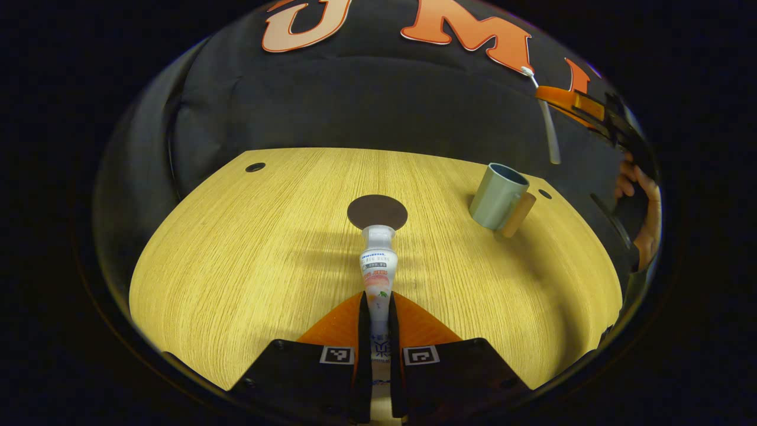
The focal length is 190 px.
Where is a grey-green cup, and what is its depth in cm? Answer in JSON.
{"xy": [503, 185], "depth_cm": 24.0}
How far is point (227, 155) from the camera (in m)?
0.492
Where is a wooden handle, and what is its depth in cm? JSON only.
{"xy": [527, 202], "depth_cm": 22.6}
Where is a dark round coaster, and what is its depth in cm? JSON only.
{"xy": [374, 209], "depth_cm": 32.0}
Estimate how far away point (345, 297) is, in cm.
19.5
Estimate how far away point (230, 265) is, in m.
0.203
